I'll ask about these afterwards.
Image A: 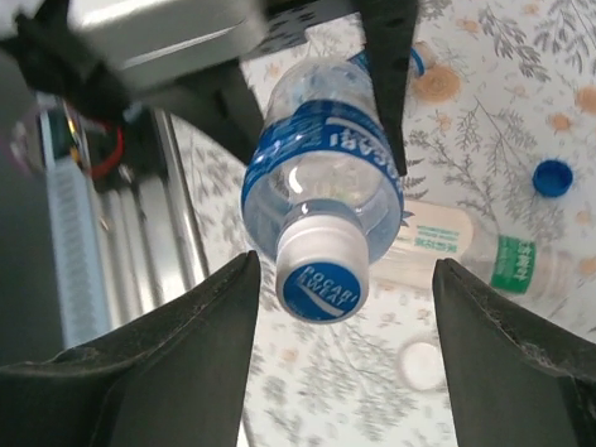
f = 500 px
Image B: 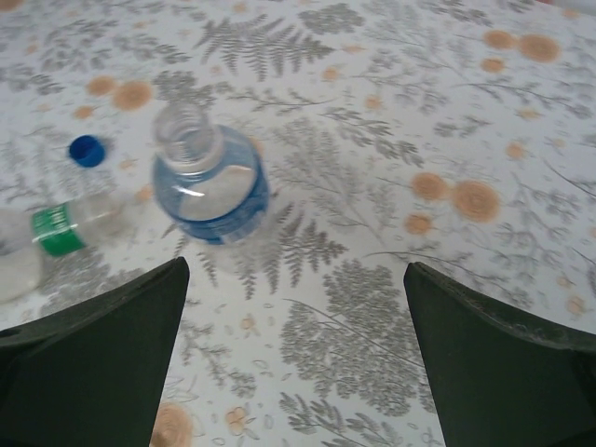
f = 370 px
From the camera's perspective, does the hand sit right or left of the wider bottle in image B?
right
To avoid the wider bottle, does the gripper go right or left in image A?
left
